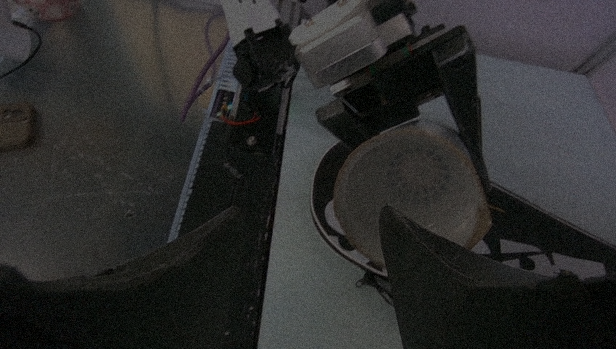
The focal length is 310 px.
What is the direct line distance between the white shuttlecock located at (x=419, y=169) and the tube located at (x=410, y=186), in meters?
0.010m

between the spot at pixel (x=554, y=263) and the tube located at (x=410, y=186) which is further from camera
The spot at pixel (x=554, y=263)

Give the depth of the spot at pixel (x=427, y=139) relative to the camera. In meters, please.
0.130m

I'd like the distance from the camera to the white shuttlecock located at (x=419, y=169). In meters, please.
0.140m

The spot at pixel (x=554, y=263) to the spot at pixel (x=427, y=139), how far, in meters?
0.497m

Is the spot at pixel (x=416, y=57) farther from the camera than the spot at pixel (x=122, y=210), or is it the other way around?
The spot at pixel (x=122, y=210)

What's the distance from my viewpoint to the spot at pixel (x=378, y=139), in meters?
0.134m

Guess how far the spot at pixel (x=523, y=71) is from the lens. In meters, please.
0.722m

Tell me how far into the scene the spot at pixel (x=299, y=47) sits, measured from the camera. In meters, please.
0.154m

